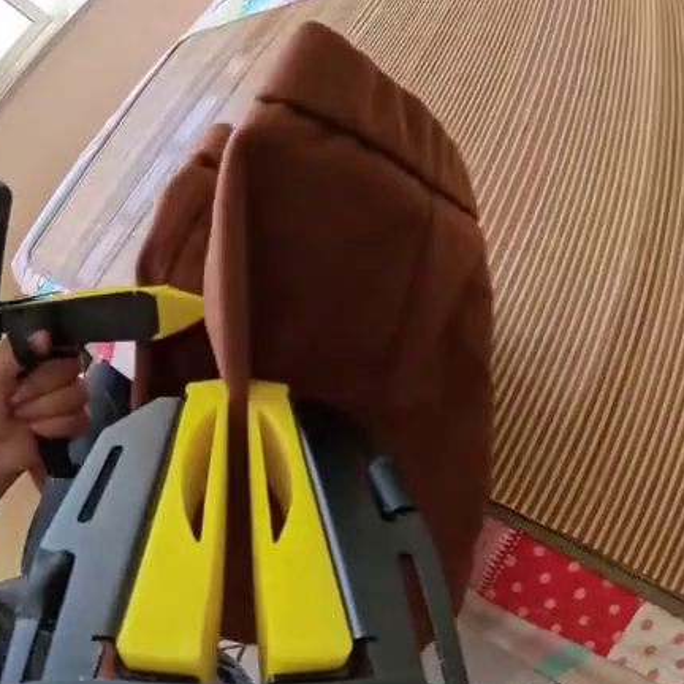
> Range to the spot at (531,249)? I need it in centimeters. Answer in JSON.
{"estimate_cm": 33.9}
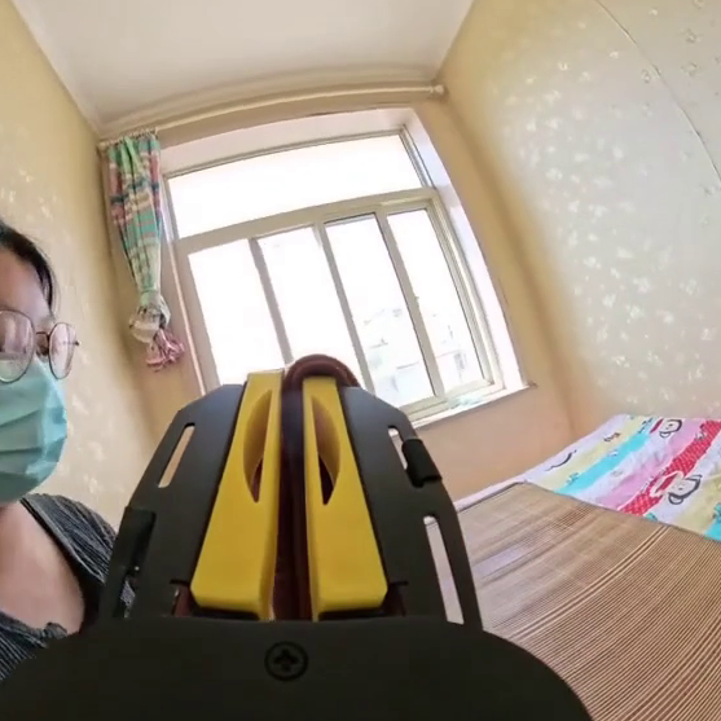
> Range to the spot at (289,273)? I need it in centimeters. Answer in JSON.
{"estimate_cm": 191.7}
